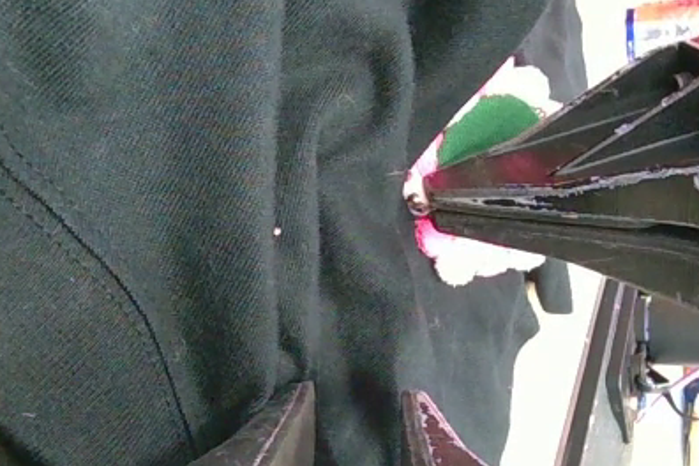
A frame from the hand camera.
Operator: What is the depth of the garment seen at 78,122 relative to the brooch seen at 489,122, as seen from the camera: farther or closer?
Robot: closer
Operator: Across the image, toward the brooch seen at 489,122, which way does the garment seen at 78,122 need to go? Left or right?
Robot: right
